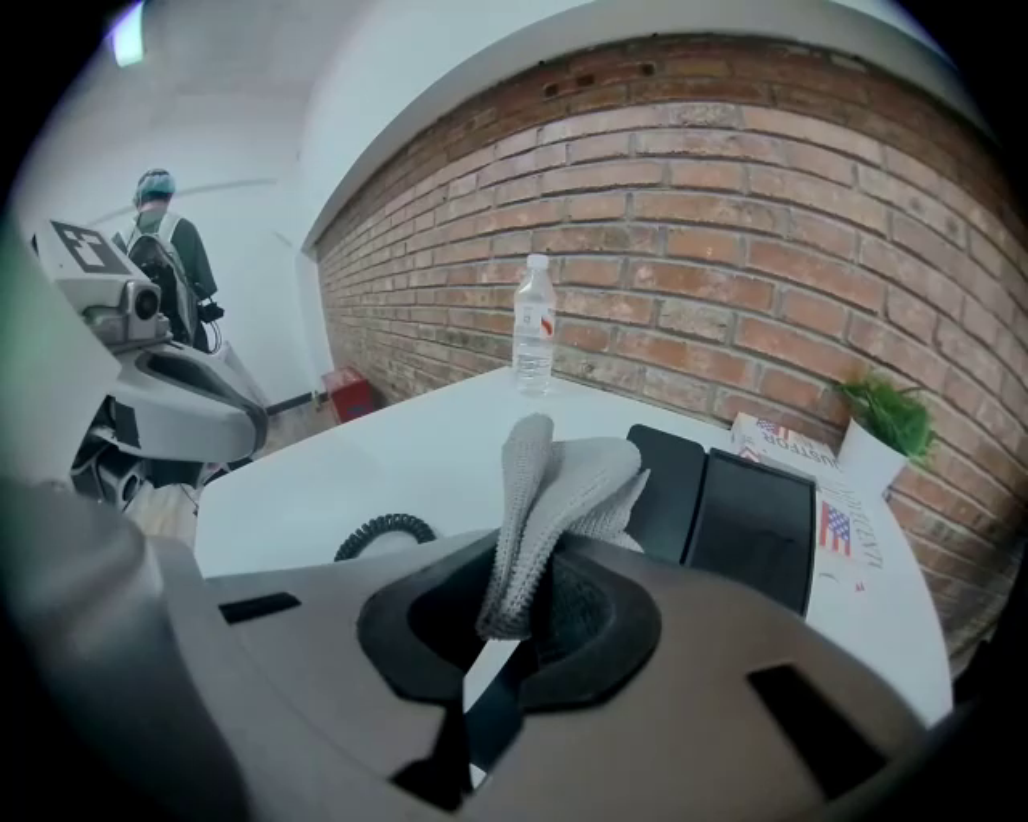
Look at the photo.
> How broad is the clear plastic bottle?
6cm, roughly.
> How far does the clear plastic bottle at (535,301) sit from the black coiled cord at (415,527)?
Estimated: 33cm.
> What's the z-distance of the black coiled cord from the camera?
It's 17cm away.
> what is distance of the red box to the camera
Its depth is about 110cm.
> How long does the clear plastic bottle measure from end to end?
Around 22cm long.
